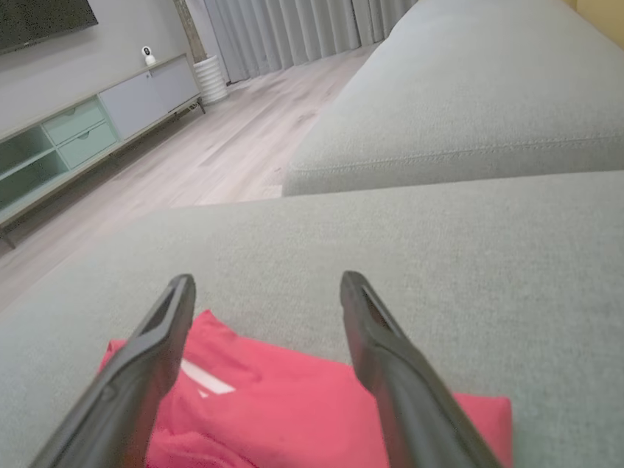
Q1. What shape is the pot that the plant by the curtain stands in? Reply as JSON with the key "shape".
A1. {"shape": "roughly cylindrical"}

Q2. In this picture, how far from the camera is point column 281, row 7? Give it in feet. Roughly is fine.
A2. About 12 feet

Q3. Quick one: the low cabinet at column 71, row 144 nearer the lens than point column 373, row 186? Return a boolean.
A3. False

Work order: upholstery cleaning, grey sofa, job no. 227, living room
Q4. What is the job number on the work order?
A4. Job no. 227

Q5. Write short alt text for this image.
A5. A gripper reaching toward a red fabric item on a grey couch in a living room.

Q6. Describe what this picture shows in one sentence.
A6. Two dark gripper fingers are held over a crumpled red cloth on a grey sofa, with a low cabinet, a potted plant and curtains in the room behind.

